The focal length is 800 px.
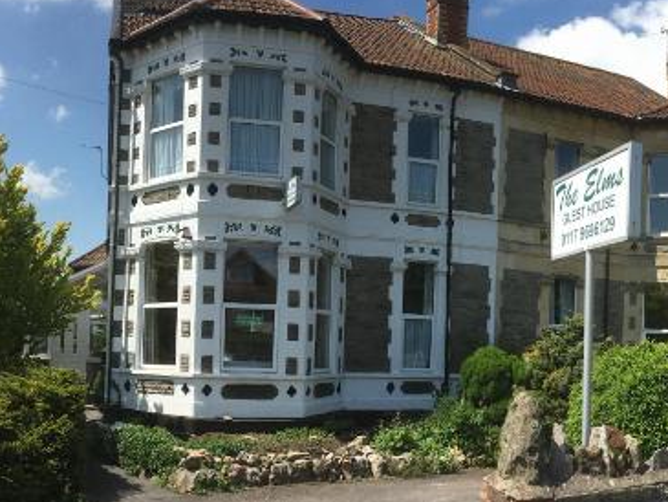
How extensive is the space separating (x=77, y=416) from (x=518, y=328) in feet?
33.4

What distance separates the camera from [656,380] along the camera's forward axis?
9.34 meters

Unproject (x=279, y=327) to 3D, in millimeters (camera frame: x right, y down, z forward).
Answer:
(-946, 1327, 14018)

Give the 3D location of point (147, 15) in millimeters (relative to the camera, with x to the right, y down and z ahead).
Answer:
(-3755, -4760, 16791)

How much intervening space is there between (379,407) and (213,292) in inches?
168

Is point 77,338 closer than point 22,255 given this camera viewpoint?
No

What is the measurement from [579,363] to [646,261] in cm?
562

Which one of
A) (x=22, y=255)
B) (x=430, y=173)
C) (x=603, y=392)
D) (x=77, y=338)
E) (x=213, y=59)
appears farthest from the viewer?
(x=77, y=338)

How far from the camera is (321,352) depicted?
1513 centimetres

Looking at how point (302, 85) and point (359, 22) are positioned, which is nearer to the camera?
point (302, 85)

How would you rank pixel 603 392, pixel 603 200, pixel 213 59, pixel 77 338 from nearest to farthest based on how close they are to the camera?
1. pixel 603 200
2. pixel 603 392
3. pixel 213 59
4. pixel 77 338

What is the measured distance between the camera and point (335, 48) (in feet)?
49.6

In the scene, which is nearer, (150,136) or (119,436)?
(119,436)

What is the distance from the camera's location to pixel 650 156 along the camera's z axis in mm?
19085

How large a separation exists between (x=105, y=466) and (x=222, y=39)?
733cm

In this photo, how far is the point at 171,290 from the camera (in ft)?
48.3

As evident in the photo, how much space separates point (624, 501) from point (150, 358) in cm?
1127

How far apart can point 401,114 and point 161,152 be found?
16.0 ft

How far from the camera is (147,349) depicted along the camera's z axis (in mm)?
14721

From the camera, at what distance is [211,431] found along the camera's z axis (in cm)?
1363

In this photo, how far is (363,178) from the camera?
16185 millimetres

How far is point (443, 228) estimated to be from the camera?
16693 millimetres

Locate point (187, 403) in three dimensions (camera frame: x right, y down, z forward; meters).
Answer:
(-2.46, 2.58, 13.65)
